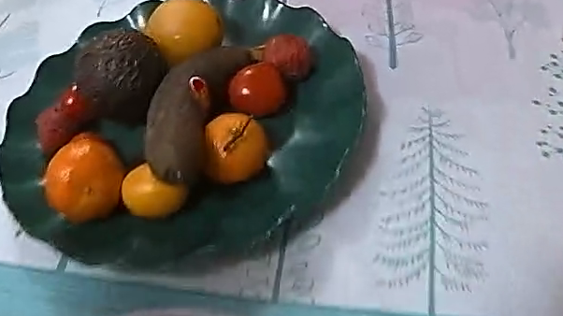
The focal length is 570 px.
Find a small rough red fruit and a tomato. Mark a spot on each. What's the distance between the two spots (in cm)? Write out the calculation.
Small rough red fruit: pixel (283, 51), depth: about 35.6 cm
Tomato: pixel (258, 89), depth: about 34.3 cm
Offset across the image: about 3.3 cm
Depth offset = 35.6 - 34.3 = 1.3 cm
Straight-line distance = sqrt(offset across the image^2 + depth offset^2) = sqrt(3.3^2 + 1.3^2) = 3.5 cm
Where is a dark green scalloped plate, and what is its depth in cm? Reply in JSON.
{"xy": [226, 220], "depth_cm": 31.5}
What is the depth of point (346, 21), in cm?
41.4
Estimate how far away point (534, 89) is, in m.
0.344
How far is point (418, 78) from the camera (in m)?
0.367
